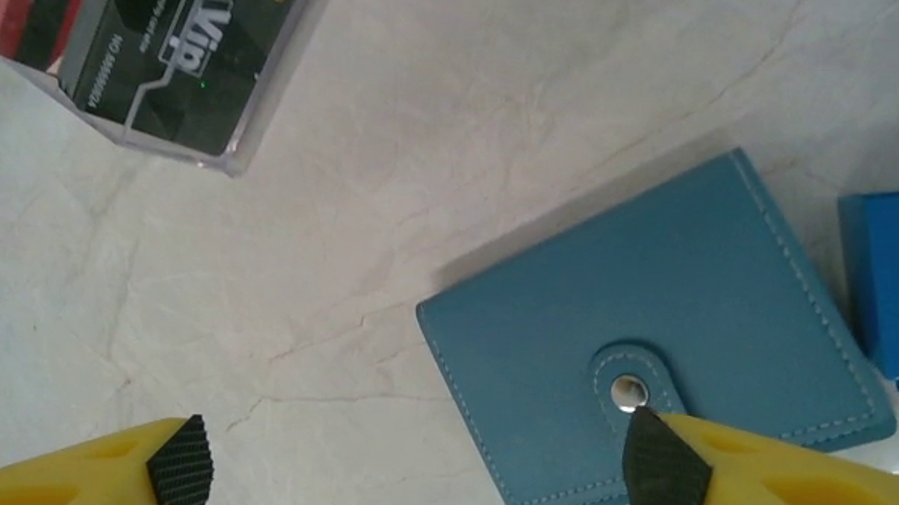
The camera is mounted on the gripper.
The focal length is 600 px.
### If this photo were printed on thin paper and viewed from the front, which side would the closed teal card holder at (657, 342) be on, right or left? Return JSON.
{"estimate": "right"}

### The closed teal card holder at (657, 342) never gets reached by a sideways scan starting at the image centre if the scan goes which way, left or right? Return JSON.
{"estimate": "left"}

